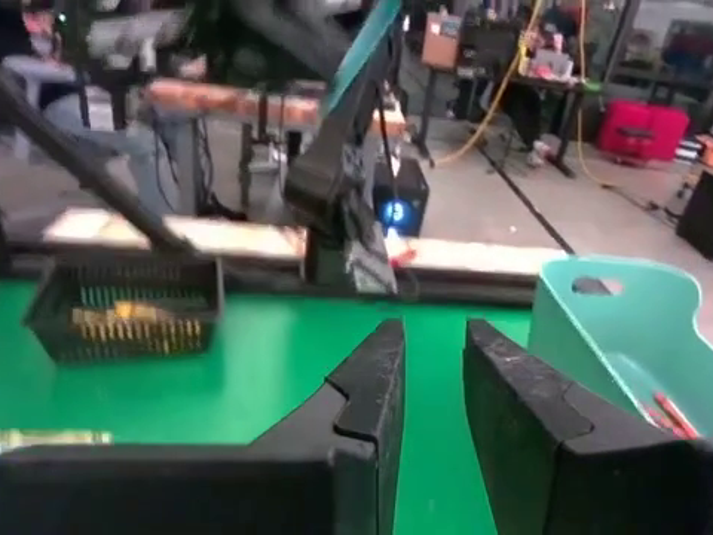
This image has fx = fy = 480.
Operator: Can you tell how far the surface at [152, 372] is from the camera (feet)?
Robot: Depth: 1.5 ft.
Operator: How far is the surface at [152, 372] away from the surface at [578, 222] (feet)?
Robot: Roughly 10.8 ft in a straight line.
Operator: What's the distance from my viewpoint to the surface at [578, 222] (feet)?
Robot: Roughly 10.6 ft from the viewpoint.
